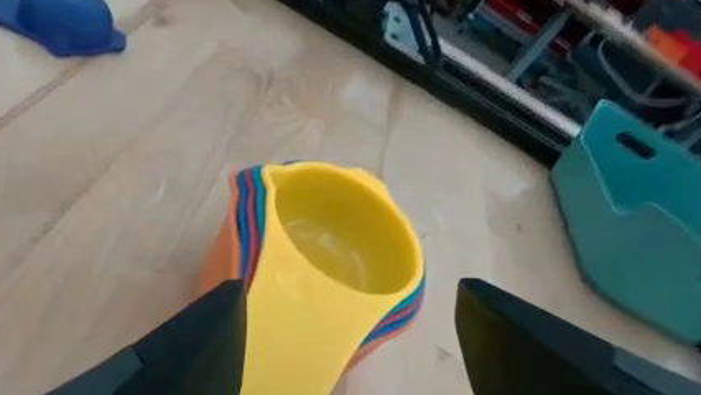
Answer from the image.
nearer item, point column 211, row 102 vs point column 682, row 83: Point column 211, row 102.
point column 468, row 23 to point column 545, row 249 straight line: 322 cm.
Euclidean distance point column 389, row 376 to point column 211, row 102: 19 cm.
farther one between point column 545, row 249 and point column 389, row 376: Point column 545, row 249.
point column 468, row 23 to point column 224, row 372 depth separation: 330 cm.
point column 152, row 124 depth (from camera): 27 cm.
